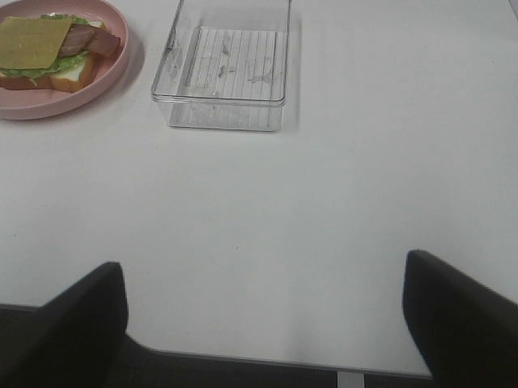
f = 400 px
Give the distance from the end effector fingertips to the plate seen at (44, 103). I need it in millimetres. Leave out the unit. 414
